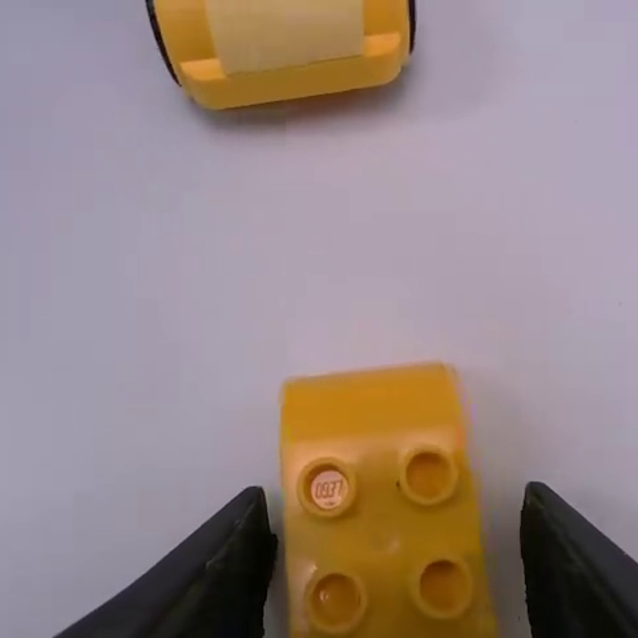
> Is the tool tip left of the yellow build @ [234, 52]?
no
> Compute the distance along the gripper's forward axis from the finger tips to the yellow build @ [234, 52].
5.6 centimeters
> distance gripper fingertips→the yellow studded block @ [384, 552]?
1.7 centimeters
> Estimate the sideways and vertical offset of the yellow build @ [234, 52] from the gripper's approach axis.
3.5 centimeters left, then 7.7 centimeters up
